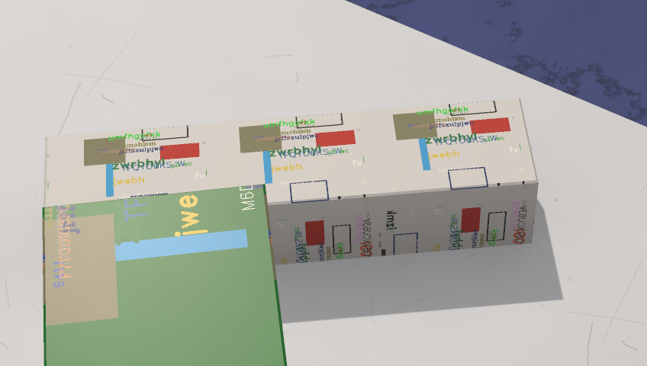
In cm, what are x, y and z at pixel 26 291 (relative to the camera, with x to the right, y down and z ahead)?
(-12.1, 4.4, 68.4)

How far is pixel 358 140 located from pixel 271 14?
0.417ft

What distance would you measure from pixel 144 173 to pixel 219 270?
0.192 metres

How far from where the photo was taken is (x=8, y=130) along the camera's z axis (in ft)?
2.427

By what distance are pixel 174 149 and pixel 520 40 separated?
142.6cm

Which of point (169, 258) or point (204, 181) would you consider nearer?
point (169, 258)

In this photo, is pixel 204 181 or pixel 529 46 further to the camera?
pixel 529 46

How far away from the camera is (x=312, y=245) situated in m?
0.680

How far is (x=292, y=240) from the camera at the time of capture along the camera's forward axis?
67.7 centimetres

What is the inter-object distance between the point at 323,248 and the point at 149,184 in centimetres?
7.6

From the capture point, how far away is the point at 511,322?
0.668 meters

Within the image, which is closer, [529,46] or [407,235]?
[407,235]

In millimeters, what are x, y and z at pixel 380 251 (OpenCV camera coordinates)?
(23, 28, 687)

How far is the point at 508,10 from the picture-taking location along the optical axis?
2095mm

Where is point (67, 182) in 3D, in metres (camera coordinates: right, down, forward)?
(-0.101, 0.000, 0.667)

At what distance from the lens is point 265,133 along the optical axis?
2.233 feet

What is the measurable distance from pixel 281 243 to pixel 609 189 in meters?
0.143

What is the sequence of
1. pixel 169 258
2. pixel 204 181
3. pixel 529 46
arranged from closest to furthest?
1. pixel 169 258
2. pixel 204 181
3. pixel 529 46

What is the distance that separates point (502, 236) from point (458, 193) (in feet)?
0.119

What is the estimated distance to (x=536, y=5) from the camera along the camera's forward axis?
209.8cm

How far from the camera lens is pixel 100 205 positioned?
1.641 feet

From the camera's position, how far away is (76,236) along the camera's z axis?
49.3cm

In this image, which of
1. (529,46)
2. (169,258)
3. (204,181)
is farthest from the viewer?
(529,46)
